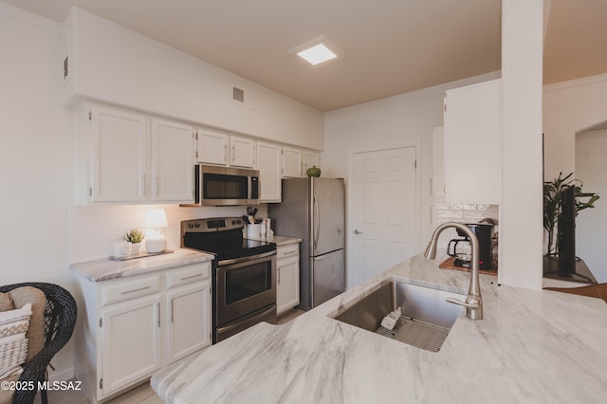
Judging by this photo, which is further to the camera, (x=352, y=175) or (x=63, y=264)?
(x=352, y=175)

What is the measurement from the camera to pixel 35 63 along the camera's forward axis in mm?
2115

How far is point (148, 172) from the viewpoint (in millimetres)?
2363

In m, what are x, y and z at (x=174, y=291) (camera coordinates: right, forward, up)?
(-1.04, 2.23, -0.72)

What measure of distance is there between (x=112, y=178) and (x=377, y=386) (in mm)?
2298

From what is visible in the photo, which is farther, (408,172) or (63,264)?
(408,172)

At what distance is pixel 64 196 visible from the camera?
225cm

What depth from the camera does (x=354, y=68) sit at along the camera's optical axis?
2.88m

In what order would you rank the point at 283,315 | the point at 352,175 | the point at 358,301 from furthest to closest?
the point at 352,175 → the point at 283,315 → the point at 358,301

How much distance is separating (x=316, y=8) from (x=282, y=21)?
294 millimetres

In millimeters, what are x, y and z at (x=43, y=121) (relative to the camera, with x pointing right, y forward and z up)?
(-2019, 2152, 621)

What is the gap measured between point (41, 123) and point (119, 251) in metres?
1.14

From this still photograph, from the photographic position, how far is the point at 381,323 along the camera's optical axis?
1.51 m

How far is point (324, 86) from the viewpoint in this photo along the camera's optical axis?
335 centimetres

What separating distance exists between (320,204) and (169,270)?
189cm

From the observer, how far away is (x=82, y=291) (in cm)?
218

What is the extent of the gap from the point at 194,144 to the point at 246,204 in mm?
809

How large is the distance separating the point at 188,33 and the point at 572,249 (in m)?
3.32

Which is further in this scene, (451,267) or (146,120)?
(146,120)

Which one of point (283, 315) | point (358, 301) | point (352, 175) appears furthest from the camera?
point (352, 175)

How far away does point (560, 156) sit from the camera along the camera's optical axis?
120 inches

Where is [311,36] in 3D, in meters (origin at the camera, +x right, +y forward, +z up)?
(0.07, 2.31, 1.38)

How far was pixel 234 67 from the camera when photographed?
2865 mm
